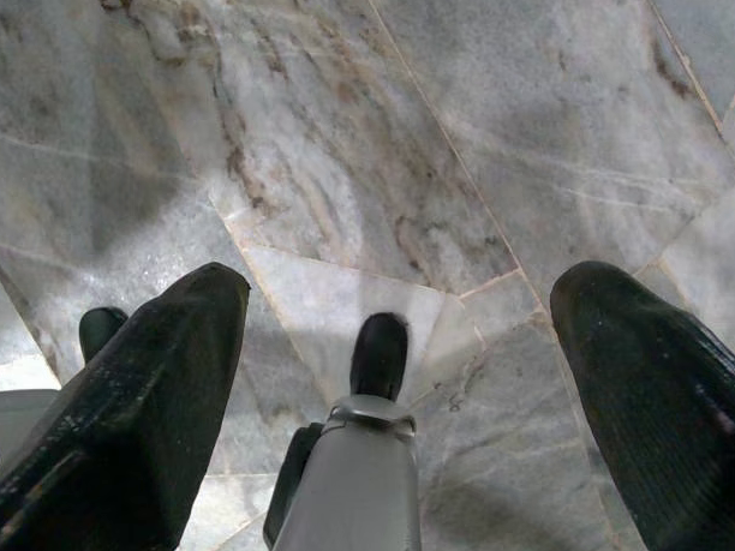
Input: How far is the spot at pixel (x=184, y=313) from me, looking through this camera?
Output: 0.074 meters.
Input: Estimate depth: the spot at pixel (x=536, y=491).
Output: 0.664 meters.
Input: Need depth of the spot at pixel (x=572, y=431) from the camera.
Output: 0.658 meters.
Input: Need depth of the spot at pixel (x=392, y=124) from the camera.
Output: 0.638 meters.
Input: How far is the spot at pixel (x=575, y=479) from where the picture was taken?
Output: 0.662 meters.
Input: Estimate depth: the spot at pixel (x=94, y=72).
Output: 0.634 meters.
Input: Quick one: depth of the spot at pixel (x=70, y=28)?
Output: 0.631 meters.
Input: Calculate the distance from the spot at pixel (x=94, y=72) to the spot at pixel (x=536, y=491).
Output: 0.822 meters.
